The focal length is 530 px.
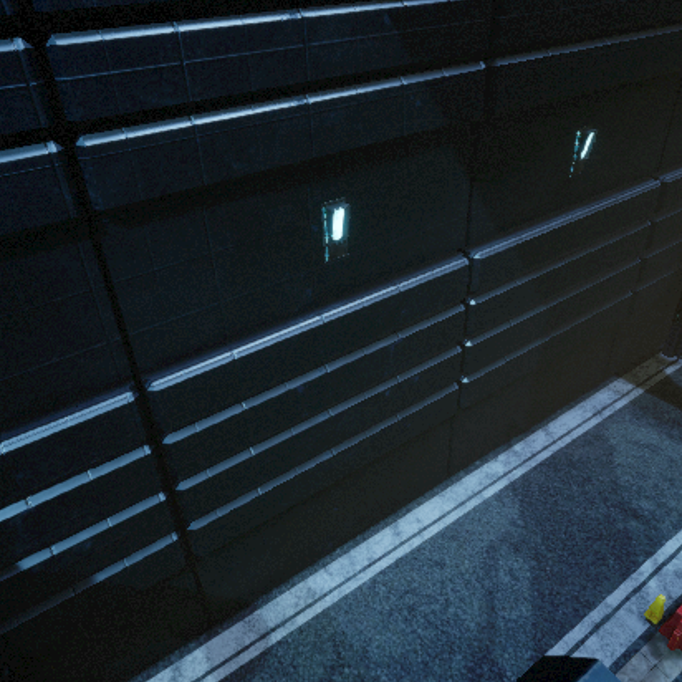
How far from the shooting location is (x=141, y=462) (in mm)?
7256

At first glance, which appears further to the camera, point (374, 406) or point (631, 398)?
point (631, 398)

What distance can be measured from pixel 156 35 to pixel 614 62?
8119mm

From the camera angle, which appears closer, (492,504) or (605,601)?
(605,601)

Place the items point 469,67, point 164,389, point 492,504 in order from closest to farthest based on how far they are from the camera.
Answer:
point 164,389
point 469,67
point 492,504

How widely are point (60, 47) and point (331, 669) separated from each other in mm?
10146

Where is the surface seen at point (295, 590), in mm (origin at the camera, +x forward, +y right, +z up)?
(10883, -949, -4893)

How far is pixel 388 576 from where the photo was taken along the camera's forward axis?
11079 millimetres

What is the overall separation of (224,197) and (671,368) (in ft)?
48.8

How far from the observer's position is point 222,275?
6.89m

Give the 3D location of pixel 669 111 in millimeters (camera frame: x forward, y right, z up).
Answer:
(11404, 6938, 4911)

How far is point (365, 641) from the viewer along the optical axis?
10.1 meters

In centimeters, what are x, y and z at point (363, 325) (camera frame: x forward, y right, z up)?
(859, 33, 28)

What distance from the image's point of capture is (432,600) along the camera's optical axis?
35.1ft

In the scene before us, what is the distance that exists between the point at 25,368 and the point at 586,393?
14.1 m

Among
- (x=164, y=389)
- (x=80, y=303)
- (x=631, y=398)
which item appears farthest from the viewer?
(x=631, y=398)

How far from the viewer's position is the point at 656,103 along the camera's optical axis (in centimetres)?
1098

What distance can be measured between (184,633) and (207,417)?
4757 mm

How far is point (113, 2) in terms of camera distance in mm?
4603

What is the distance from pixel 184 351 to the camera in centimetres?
709

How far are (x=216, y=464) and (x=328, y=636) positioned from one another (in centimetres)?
433

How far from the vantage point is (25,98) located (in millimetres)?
4555

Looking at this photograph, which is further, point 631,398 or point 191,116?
point 631,398
